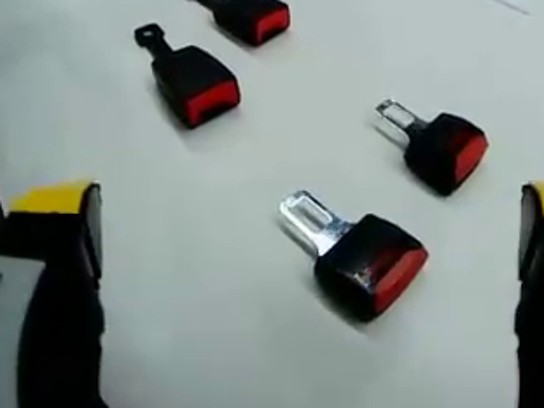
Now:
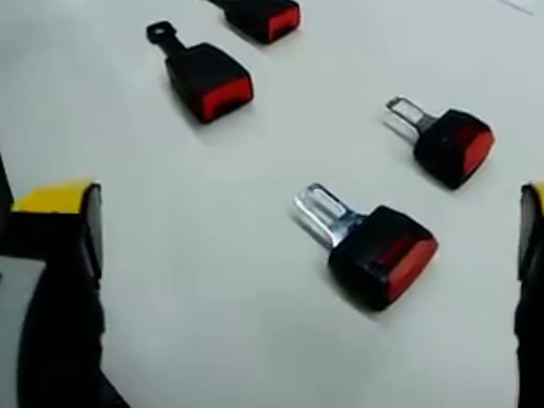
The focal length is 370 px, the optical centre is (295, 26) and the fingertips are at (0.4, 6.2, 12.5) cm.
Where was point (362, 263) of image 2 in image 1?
[349, 273]
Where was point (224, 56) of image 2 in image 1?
[211, 59]
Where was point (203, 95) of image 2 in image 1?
[189, 99]
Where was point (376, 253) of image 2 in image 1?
[364, 262]
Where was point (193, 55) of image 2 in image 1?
[180, 58]
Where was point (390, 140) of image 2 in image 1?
[381, 145]
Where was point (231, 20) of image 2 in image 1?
[220, 22]
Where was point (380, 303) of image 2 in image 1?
[367, 315]
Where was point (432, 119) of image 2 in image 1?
[424, 124]
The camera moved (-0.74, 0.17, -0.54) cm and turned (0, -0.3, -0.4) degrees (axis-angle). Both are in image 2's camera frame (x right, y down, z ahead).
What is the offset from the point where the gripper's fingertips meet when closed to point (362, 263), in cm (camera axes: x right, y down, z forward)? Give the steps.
Match in image 1: (349, 273)
Lens distortion: too large to triangulate
Depth by eye ≈ 15.5 cm
Right of the camera ≈ 3.3 cm
Down from the camera ≈ 11.8 cm
Offset = (right, down, depth) - fingertips = (3.3, 11.8, 15.5) - (0.4, 6.2, 12.5) = (2.9, 5.6, 3.0) cm
Is that point where the fingertips would close? no
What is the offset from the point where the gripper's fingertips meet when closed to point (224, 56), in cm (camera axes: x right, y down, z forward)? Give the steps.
Match in image 1: (211, 59)
Lens distortion: too large to triangulate
Depth by eye ≈ 29.2 cm
Right of the camera = (x - centre x) · depth / focal length = (224 - 295) · 29.2 / 370 = -5.6 cm
Down from the camera = (y - centre y) · depth / focal length = (56 - 26) · 29.2 / 370 = 2.4 cm
Offset = (right, down, depth) - fingertips = (-5.6, 2.4, 29.2) - (0.4, 6.2, 12.5) = (-6.0, -3.8, 16.7) cm
Is that point where the fingertips would close? no
